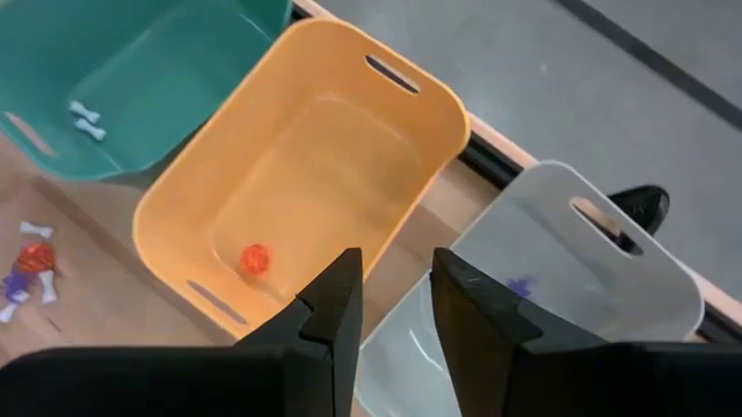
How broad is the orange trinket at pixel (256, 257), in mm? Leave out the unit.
22

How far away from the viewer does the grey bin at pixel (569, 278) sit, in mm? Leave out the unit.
303

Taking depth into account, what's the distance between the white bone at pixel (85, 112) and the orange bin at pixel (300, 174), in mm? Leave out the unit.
189

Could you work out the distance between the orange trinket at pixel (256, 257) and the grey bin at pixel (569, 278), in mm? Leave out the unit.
250

